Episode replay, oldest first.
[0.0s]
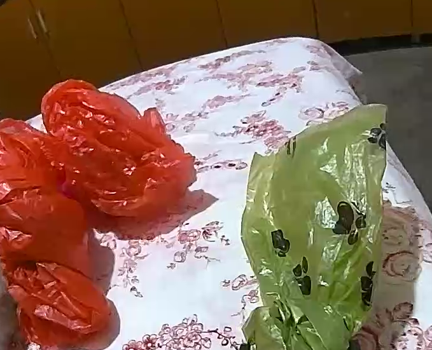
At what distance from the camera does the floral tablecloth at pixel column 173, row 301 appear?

16.9 cm

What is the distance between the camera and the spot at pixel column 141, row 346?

15.5 cm

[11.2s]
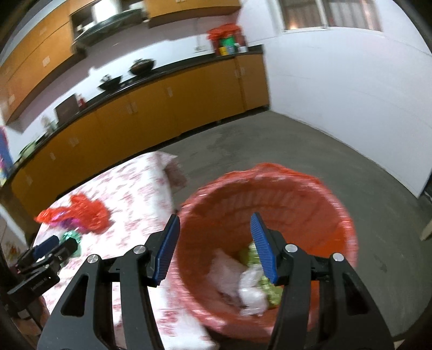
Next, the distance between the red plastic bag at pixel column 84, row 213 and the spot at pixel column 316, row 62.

166.8 cm

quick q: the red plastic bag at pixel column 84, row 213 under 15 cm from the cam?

nope

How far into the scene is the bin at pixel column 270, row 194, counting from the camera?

31.7 cm

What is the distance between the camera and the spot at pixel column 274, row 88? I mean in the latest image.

164.6 cm

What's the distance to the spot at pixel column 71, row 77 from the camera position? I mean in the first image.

166.7 cm

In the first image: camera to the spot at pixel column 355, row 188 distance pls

12.9 cm

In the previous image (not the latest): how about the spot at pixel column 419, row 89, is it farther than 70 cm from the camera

yep

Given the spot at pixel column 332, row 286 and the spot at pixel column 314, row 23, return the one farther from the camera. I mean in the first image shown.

the spot at pixel column 314, row 23

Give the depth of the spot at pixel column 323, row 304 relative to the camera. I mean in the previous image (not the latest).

11.0 cm

